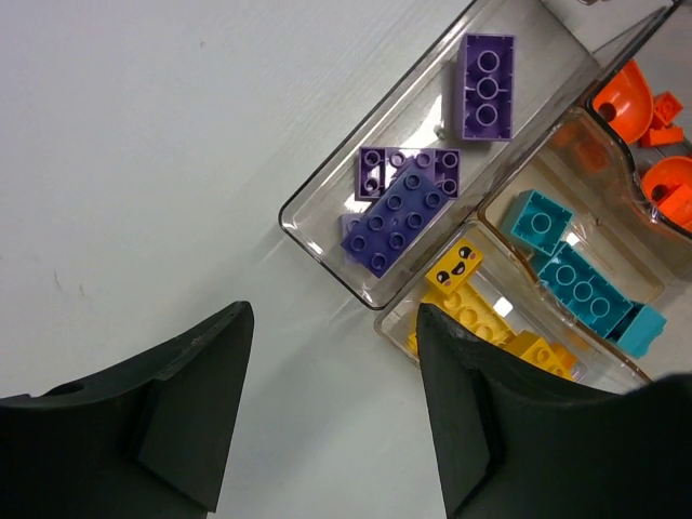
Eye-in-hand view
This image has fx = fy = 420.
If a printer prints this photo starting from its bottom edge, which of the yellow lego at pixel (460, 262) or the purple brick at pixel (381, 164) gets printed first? the yellow lego
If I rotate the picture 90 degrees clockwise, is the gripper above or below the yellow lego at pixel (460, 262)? above
